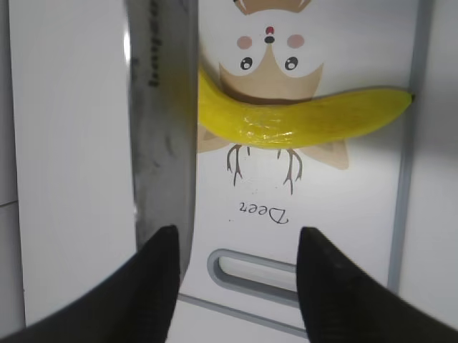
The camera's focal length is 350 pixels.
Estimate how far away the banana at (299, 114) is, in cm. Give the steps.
True size ≈ 14.1 cm
Edge pixels: (199, 104), (386, 124)
Apparent size = √((386 − 199)² + (124 − 104)²) = 188 px
Distance = focal length × true size / apparent size = 350 × 14.1 / 188 = 26.2 cm
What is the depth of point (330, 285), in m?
0.09
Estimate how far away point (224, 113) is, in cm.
27.9
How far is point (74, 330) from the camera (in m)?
0.06
